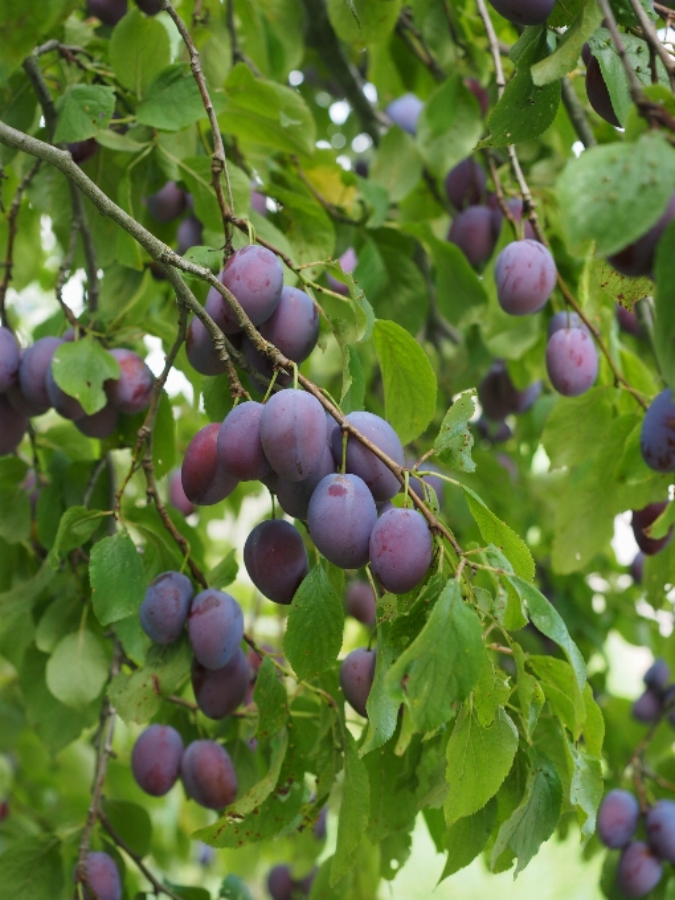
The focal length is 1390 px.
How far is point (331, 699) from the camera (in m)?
0.750
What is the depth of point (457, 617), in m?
0.562
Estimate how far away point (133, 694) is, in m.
0.781
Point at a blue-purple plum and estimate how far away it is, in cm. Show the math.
Pixel: (342, 520)
Endpoints: (339, 475), (346, 568)
Size in the image = sqrt((346 - 339)^2 + (568 - 475)^2) = 93 px
Physical size: about 4.0 cm
Distance = focal length * physical size / size in the image = 1390 * 4.0 / 93 = 59.8 cm
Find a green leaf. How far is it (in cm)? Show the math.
Pixel: (440, 662)
Endpoints: (416, 728), (458, 583)
Size in the image = sqrt((458 - 416)^2 + (728 - 583)^2) = 151 px
Physical size: about 6.1 cm
Distance = focal length * physical size / size in the image = 1390 * 6.1 / 151 = 56.2 cm
